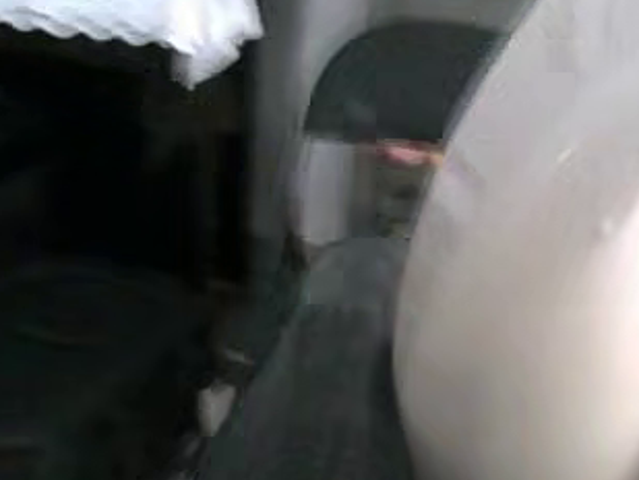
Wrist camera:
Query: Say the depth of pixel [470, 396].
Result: ~59 millimetres
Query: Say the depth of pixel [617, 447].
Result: ~59 millimetres
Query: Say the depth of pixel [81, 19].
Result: ~1201 millimetres
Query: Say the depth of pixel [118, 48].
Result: ~1213 millimetres
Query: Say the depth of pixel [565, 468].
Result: ~59 millimetres
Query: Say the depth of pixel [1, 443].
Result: ~973 millimetres
